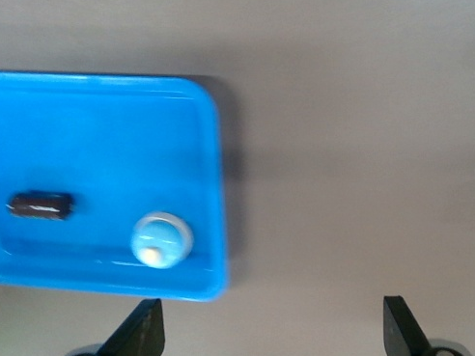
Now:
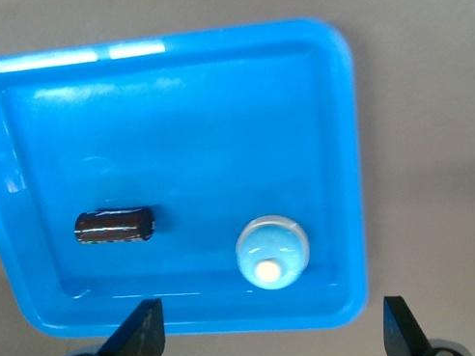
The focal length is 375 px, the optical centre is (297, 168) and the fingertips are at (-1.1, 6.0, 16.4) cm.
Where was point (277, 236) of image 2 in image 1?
[162, 231]
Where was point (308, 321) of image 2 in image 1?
[182, 294]
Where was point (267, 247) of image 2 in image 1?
[154, 238]
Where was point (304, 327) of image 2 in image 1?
[179, 298]
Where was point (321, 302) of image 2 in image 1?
[195, 282]
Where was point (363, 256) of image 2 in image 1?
[226, 252]
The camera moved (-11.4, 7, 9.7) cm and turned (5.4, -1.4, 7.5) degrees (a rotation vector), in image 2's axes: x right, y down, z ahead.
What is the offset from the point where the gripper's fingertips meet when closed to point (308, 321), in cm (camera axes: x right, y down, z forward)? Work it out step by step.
Match in image 1: (182, 294)
Lens distortion: small
With the camera's turn undone = (182, 294) rotated by (-5.4, 1.4, -7.5) degrees = (208, 348)
Shift in x = 208 - 308 = -100 px
Pixels from centre = 208 - 297 = -89 px
Depth = (focal length × move right - pixels from centre × move ahead) / shift = (375 × (-11.4) - (-89) × 9.7) / (-100) = (-4275 - (-863.3)) / (-100) = -3411.7 / (-100) = 34.1 cm
Right of the camera = (x - centre x) × depth / focal length = (308 - 297) × 34.1 / 375 = 1.0 cm
Down from the camera = (y - centre y) × depth / focal length = (321 - 168) × 34.1 / 375 = 13.9 cm
Offset = (right, down, depth) - fingertips = (1.0, 13.9, 34.1) - (-1.1, 6.0, 16.4) = (2.1, 7.9, 17.7) cm
Between the fingers? no
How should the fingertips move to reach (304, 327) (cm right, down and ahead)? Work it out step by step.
Match in image 1: (179, 298)
Lens distortion: small
With the camera's turn undone = (179, 298) rotated by (-5.4, 1.4, -7.5) degrees = (205, 352)
Shift in x = 205 - 304 = -99 px
Pixels from centre = 205 - 297 = -92 px
Depth = (focal length × move right - pixels from centre × move ahead) / shift = (375 × (-11.4) - (-92) × 9.7) / (-99) = (-4275 - (-892.4)) / (-99) = -3382.6 / (-99) = 34.2 cm
Right of the camera = (x - centre x) × depth / focal length = (304 - 297) × 34.2 / 375 = 0.6 cm
Down from the camera = (y - centre y) × depth / focal length = (327 - 168) × 34.2 / 375 = 14.5 cm
Offset = (right, down, depth) - fingertips = (0.6, 14.5, 34.2) - (-1.1, 6.0, 16.4) = (1.7, 8.5, 17.8) cm
Between the fingers? no
